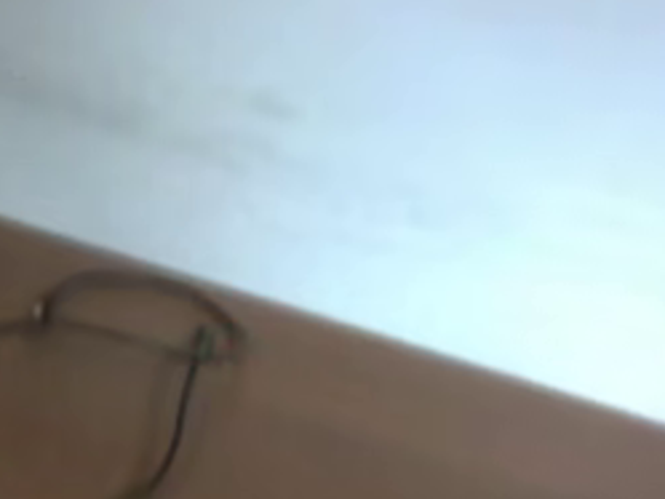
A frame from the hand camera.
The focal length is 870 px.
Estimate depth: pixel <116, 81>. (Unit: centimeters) 71.2 cm, roughly.
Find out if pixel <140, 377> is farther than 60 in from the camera no
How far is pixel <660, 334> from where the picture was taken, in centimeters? 79.4 cm from the camera.
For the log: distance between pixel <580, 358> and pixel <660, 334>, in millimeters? Straight line: 64 mm.
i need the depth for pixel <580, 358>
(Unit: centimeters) I'd say 80.8 cm.
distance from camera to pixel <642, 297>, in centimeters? It's roughly 78.0 cm from the lens.
